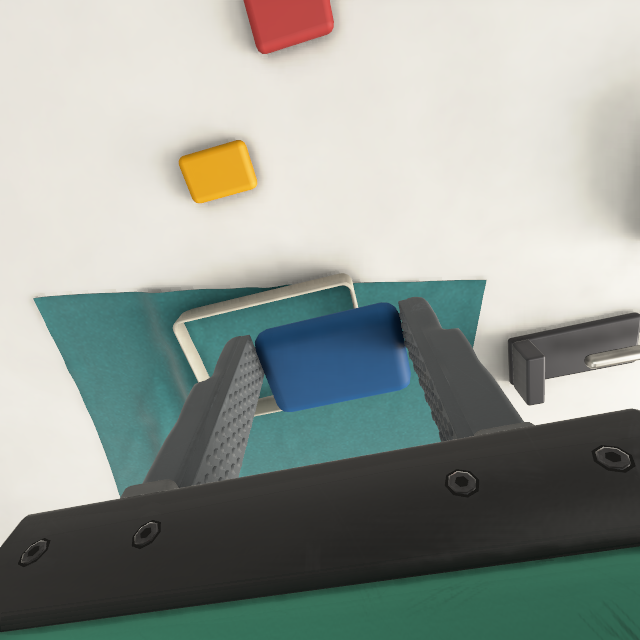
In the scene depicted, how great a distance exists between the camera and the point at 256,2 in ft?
0.87

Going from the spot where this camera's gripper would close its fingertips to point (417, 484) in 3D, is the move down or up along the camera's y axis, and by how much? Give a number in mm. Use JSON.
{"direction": "down", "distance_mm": 17}

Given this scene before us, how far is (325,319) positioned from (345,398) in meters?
0.04

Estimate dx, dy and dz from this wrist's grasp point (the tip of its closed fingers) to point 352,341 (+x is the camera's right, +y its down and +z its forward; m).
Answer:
(0.009, 0.001, -0.007)

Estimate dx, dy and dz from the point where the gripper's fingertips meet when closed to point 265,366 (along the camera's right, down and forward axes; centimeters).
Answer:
(-2.5, 1.1, 0.0)

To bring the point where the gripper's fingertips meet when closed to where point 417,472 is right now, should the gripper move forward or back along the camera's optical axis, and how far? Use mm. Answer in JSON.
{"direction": "back", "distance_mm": 94}

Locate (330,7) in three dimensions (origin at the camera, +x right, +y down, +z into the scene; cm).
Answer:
(0.8, -22.4, 26.9)

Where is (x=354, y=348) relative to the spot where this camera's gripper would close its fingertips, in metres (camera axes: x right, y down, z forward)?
(0.010, 0.004, -0.005)

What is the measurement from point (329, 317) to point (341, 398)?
0.04 metres

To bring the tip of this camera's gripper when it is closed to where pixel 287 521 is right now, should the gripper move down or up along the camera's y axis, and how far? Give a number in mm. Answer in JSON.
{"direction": "down", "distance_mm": 23}

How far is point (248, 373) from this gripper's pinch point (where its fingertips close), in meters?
0.04

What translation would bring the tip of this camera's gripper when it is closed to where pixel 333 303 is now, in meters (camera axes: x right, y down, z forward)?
(0.010, -0.024, 0.226)

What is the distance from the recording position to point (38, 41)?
28.8 centimetres

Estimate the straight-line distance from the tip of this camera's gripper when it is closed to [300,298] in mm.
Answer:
227

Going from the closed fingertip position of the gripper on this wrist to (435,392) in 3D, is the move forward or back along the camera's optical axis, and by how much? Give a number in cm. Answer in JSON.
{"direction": "back", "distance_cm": 5.5}

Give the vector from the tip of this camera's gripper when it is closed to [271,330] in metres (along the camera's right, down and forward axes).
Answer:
(-0.023, -0.003, 0.000)

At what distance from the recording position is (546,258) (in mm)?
361

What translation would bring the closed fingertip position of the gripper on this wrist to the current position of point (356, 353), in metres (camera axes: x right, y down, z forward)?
(0.011, 0.006, -0.004)

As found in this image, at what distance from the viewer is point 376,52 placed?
0.29m

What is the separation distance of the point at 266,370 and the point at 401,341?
5.6 centimetres
